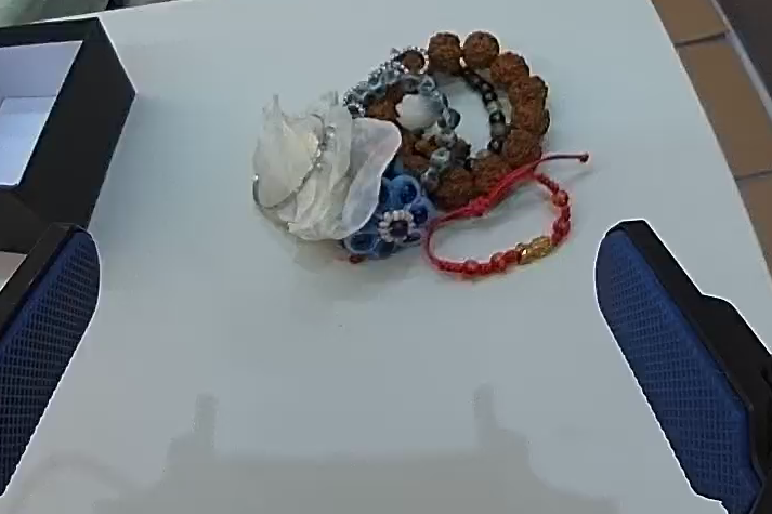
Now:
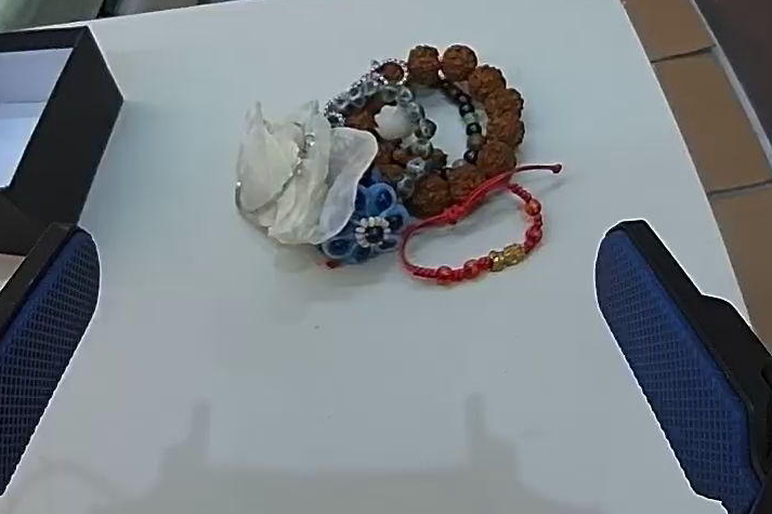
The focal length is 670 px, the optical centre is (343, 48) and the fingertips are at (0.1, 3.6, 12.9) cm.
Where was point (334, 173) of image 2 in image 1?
[355, 166]
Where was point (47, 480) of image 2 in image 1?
[53, 476]
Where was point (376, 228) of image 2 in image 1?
[400, 222]
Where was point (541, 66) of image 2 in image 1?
[566, 53]
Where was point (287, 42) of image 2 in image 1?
[302, 32]
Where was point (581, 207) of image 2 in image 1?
[609, 197]
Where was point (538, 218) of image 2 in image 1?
[565, 209]
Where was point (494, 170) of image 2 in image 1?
[519, 160]
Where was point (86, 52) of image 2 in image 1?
[96, 45]
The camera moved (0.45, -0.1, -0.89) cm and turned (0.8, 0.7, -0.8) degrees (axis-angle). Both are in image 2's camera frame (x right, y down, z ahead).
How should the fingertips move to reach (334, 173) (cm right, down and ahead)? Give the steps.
Match in image 1: (355, 166)
Lens distortion: small
Corrected for the turn = (355, 166) rotated by (-0.8, -0.7, 0.8) degrees = (345, 176)
Shift in x = 345 - 334 = 11 px
Pixels from centre = 345 - 343 = 2 px
Depth = (focal length * move right - pixels from centre * move ahead) / shift = (670 * 0.45 - 2 * (-0.89)) / 11 = (301.5 - (-1.78)) / 11 = 303.28 / 11 = 27.6 cm
Right of the camera = (x - centre x) * depth / focal length = (334 - 343) * 27.6 / 670 = -0.4 cm
Down from the camera = (y - centre y) * depth / focal length = (173 - 48) * 27.6 / 670 = 5.1 cm
Offset = (right, down, depth) - fingertips = (-0.4, 5.1, 27.6) - (0.1, 3.6, 12.9) = (-0.5, 1.5, 14.7) cm
Between the fingers? no
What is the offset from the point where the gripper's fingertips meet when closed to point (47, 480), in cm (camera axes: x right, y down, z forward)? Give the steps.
Match in image 1: (53, 476)
Lens distortion: too large to triangulate
Depth by eye ≈ 21.1 cm
Right of the camera ≈ -12.1 cm
Down from the camera ≈ 17.7 cm
Offset = (right, down, depth) - fingertips = (-12.1, 17.7, 21.1) - (0.1, 3.6, 12.9) = (-12.2, 14.1, 8.2) cm
Between the fingers? no
